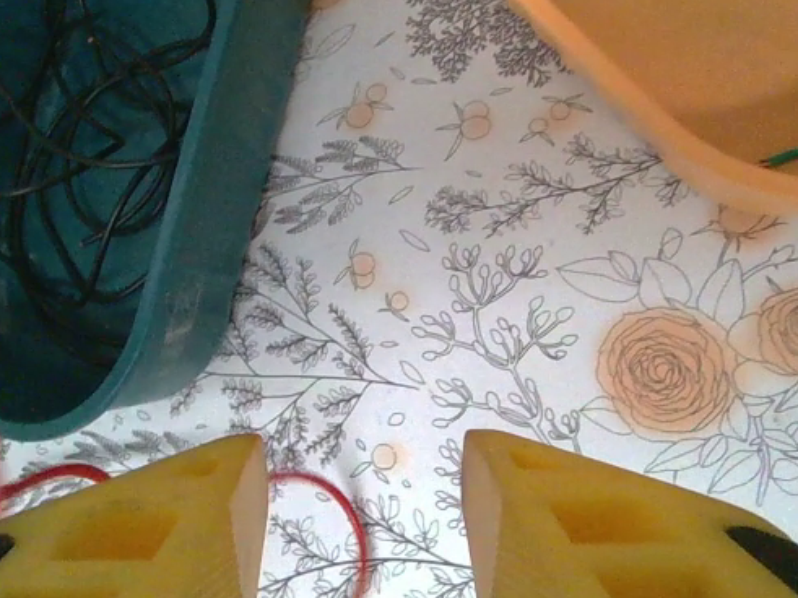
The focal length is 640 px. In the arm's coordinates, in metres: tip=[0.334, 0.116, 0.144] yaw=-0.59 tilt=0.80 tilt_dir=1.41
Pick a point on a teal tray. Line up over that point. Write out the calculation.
Teal tray: at (208, 176)
Where the gripper would land: (518, 427)
Error right in the picture ~ -0.083 m
Error up in the picture ~ 0.082 m
Picture right, in the arm's axes = (cos(yaw), sin(yaw)) = (cos(-0.59), sin(-0.59)) = (0.831, -0.556)
Picture up, in the arm's axes = (-sin(yaw), cos(yaw)) = (0.556, 0.831)
Move = error right * picture right + error up * picture up = -0.083 * (0.831, -0.556) + 0.082 * (0.556, 0.831) = (-0.023, 0.114) m
Goal = tip + move = (0.334, 0.116) + (-0.023, 0.114) = (0.311, 0.230) m
Distance to move = sqrt((-0.023)**2 + 0.114**2) = 0.116 m
Lined up already (within 0.02 m)? 0.116 >= 0.02, so no
